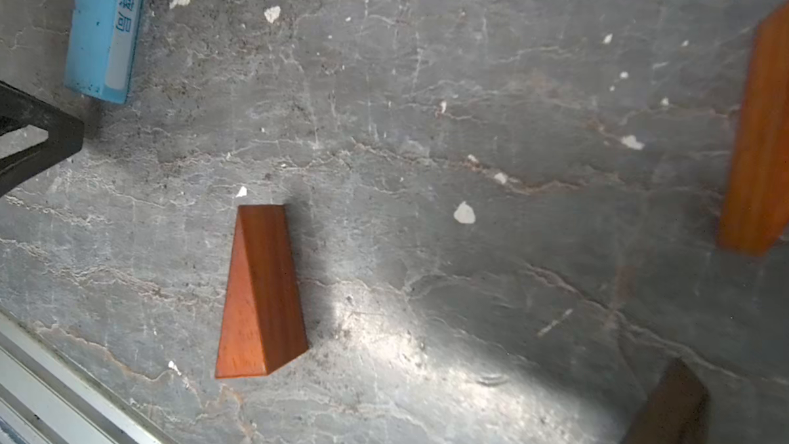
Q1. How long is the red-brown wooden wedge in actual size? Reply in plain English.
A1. I'd guess 6.4 cm.

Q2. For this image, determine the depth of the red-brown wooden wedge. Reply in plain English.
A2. It's about 16.4 cm away.

